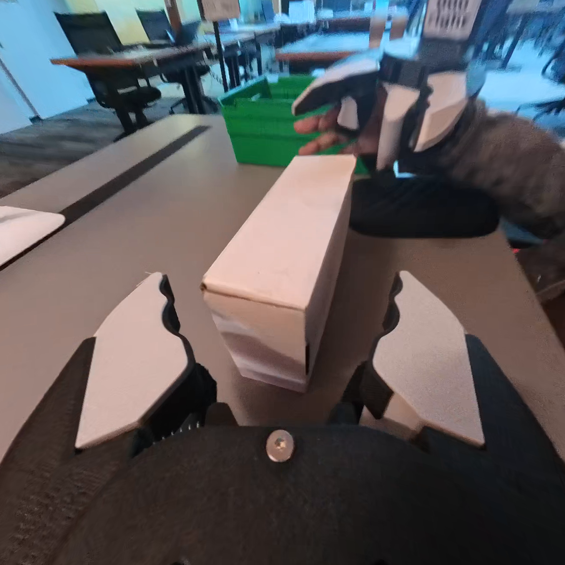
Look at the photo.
[request] What depth would a depth sensor at the camera report for the spot at pixel (x=390, y=37)? Measure in millimeters. Answer in JSON.
[reply] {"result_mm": 1375}
[request] what's the real distance the spot at pixel (x=563, y=199) to the spot at pixel (x=58, y=246)
Measure in millimeters. Answer in JSON.
[reply] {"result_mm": 599}
[request] How far is the spot at pixel (x=563, y=199) from where the picture was taken? Measure in millimeters. Answer in JSON.
[reply] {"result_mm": 258}
